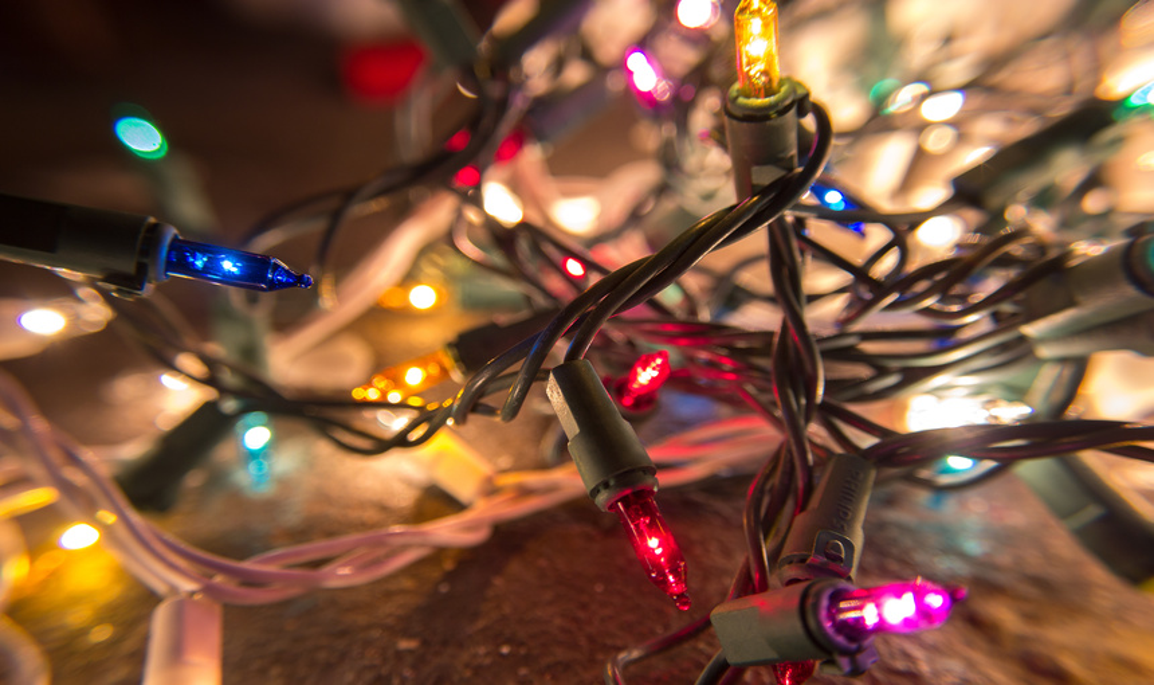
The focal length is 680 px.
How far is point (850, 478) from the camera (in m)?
0.09
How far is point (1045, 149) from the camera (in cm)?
11.2
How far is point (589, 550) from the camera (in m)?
0.12
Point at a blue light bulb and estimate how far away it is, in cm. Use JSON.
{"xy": [231, 267], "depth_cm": 8.3}
